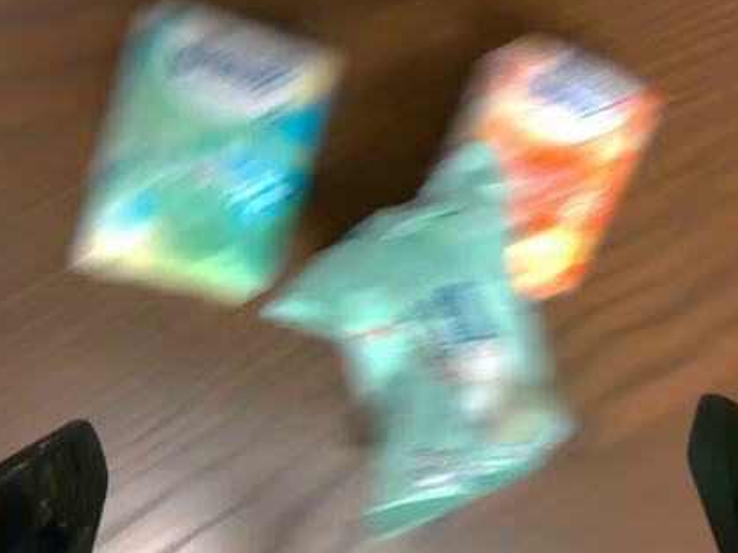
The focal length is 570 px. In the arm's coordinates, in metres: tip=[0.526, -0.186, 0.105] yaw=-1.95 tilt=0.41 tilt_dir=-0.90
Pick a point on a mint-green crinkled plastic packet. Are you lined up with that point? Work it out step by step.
Mint-green crinkled plastic packet: at (405, 293)
Going straight down, the gripper lands at: (319, 325)
Offset right in the picture ≈ 0.022 m
Offset up in the picture ≈ 0.016 m
Picture right, in the arm's axes = (cos(yaw), sin(yaw)) = (cos(-1.95), sin(-1.95)) = (-0.370, -0.929)
Picture up, in the arm's axes = (-sin(yaw), cos(yaw)) = (0.929, -0.370)
Move = offset right × picture right + offset up × picture up = 0.022 × (-0.370, -0.929) + 0.016 × (0.929, -0.370) = (0.007, -0.026) m
Target = tip + move = (0.526, -0.186) + (0.007, -0.026) = (0.533, -0.212) m
Length of the move = √(0.007² + (-0.026)²) = 0.027 m
Lined up (within 0.02 m)? 0.027 ≥ 0.02, so no
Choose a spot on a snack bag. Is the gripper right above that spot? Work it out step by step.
Snack bag: at (224, 83)
Going straight down, the gripper lands at: (319, 325)
Offset right in the picture ≈ -0.029 m
Offset up in the picture ≈ 0.075 m
Picture right, in the arm's axes = (cos(yaw), sin(yaw)) = (cos(-1.95), sin(-1.95)) = (-0.370, -0.929)
Picture up, in the arm's axes = (-sin(yaw), cos(yaw)) = (0.929, -0.370)
Move = offset right × picture right + offset up × picture up = -0.029 × (-0.370, -0.929) + 0.075 × (0.929, -0.370) = (0.080, -0.001) m
Target = tip + move = (0.526, -0.186) + (0.080, -0.001) = (0.606, -0.187) m
Length of the move = √(0.080² + (-0.001)²) = 0.080 m
Lined up (within 0.02 m)? 0.080 ≥ 0.02, so no
